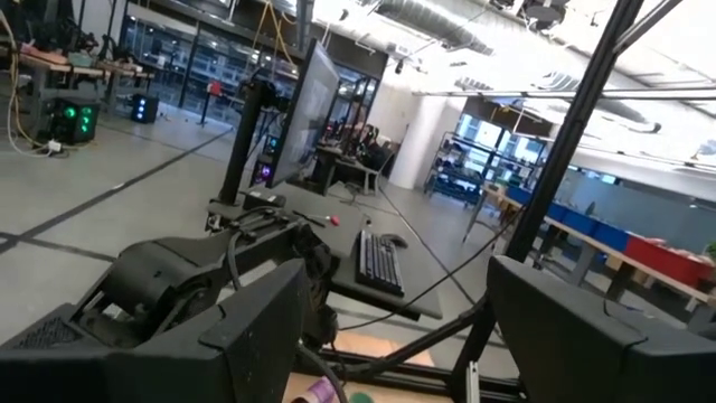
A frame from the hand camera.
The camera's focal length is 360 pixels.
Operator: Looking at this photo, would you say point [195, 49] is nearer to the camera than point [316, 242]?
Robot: nope
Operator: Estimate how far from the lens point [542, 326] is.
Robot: Point [542, 326] sits about 0.08 m away.
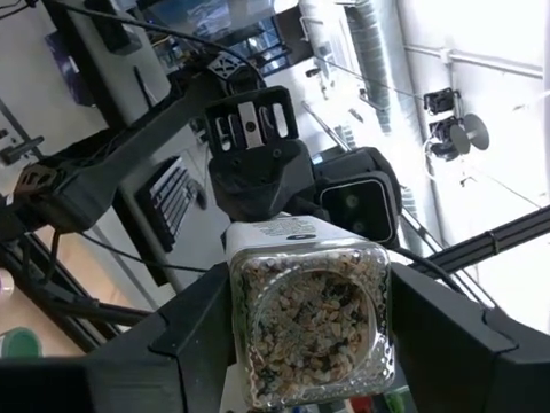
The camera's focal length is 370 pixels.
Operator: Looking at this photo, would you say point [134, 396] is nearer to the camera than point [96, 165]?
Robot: yep
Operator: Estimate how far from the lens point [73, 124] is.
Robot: Point [73, 124] sits about 2.57 m away.
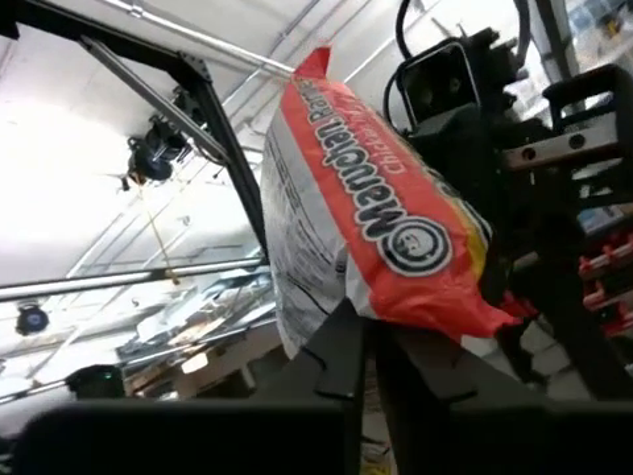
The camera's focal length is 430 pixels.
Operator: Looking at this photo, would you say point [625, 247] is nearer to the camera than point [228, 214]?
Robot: yep
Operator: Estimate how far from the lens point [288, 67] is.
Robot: Point [288, 67] sits about 2.96 m away.
